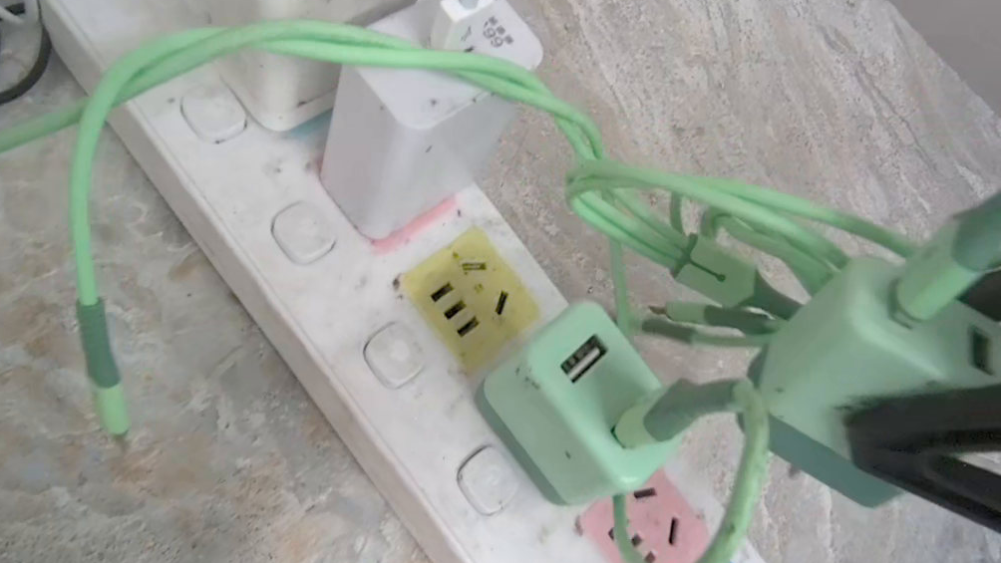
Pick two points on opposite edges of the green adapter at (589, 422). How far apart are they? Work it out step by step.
Actual size ≈ 4.1 cm
Opposite edges: (526, 342), (639, 485)
Apparent size = sqrt((639 - 526)^2 + (485 - 342)^2) = 182 px
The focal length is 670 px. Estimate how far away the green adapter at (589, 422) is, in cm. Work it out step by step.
Depth = focal length * actual size / apparent size = 670 * 4.1 / 182 = 15.1 cm
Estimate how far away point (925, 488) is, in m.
0.14
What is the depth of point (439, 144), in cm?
17.1
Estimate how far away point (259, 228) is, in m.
0.19
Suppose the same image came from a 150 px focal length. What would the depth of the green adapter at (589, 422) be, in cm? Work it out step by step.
Depth = focal length * actual size / apparent size = 150 * 4.1 / 182 = 3.4 cm
